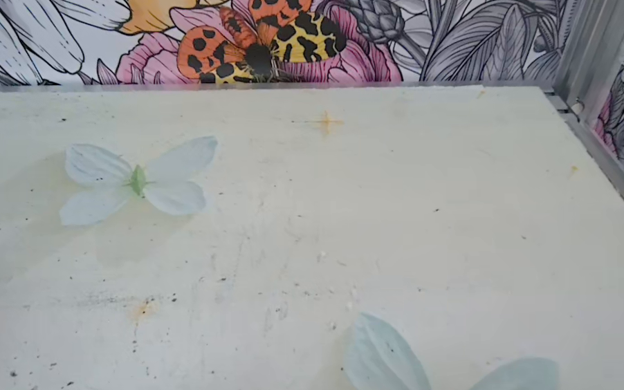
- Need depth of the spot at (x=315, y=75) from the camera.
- 460 mm
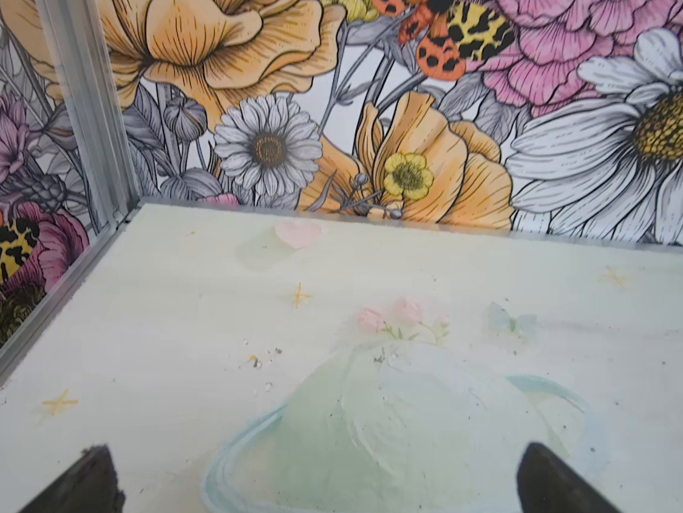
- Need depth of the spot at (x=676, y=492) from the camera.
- 283 mm
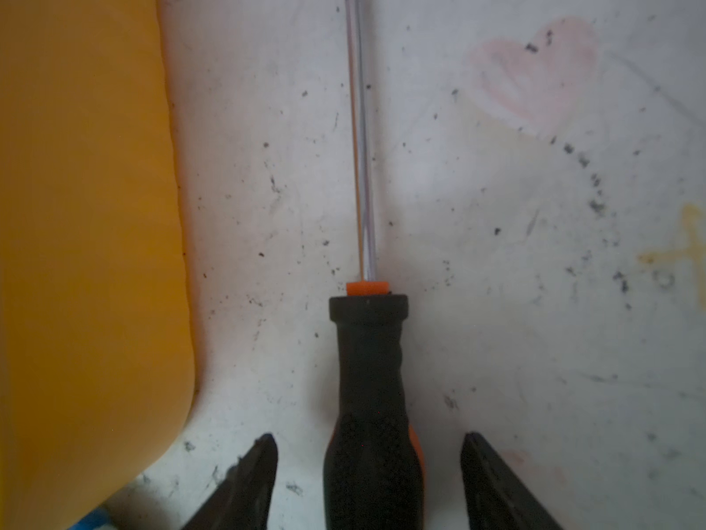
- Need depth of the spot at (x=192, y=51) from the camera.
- 130 mm
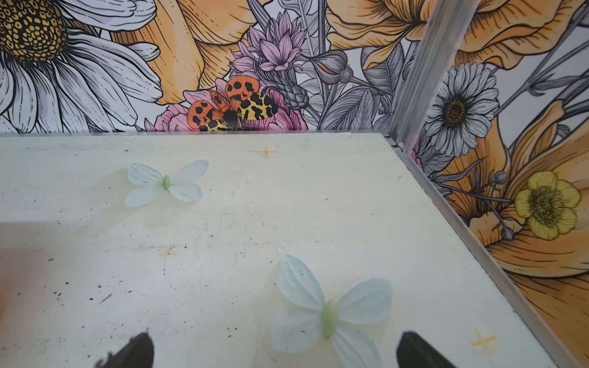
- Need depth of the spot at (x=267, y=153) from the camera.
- 362 mm
